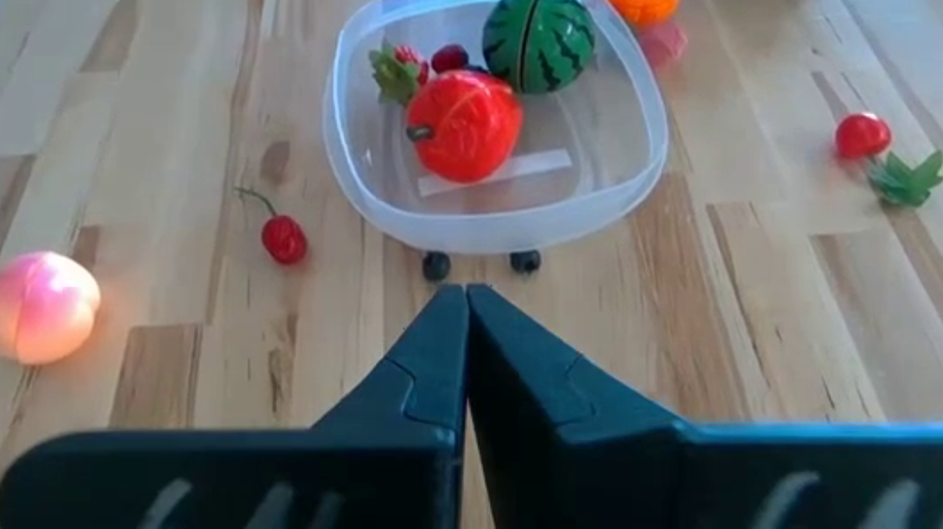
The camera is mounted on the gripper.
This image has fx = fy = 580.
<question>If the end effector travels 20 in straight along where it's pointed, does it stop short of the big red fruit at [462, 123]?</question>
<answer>No.</answer>
